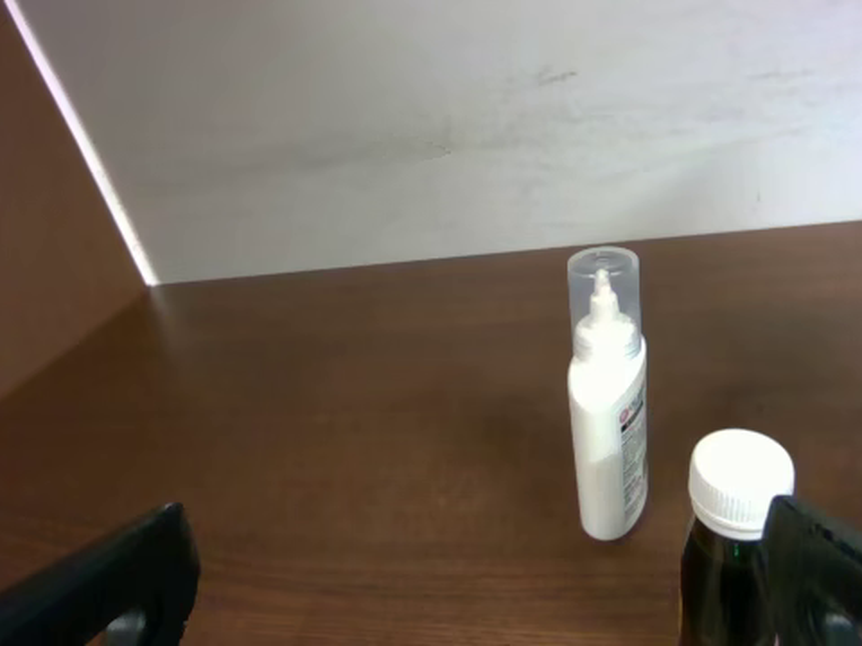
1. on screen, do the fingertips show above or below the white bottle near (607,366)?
below
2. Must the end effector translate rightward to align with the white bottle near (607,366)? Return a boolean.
true
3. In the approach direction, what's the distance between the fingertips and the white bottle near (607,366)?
about 14.2 cm
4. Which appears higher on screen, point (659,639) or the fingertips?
the fingertips
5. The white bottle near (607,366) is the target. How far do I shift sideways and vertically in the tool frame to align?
5.3 cm right, 5.2 cm down
